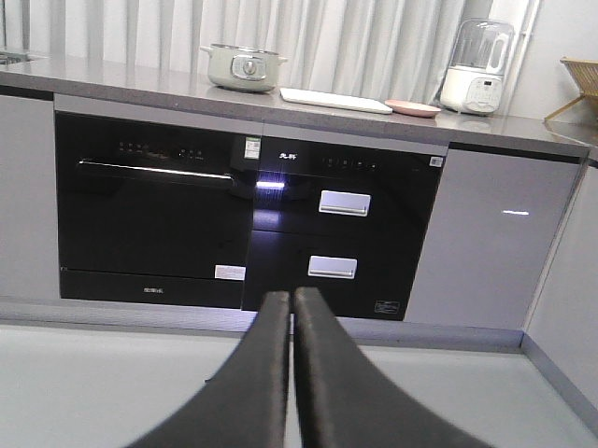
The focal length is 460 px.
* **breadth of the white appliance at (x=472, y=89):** 0.22 m
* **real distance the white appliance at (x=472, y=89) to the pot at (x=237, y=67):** 0.94 m
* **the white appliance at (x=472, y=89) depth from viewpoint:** 1.82 m
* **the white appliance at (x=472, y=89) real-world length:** 0.36 m
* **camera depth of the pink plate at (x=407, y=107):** 1.59 m
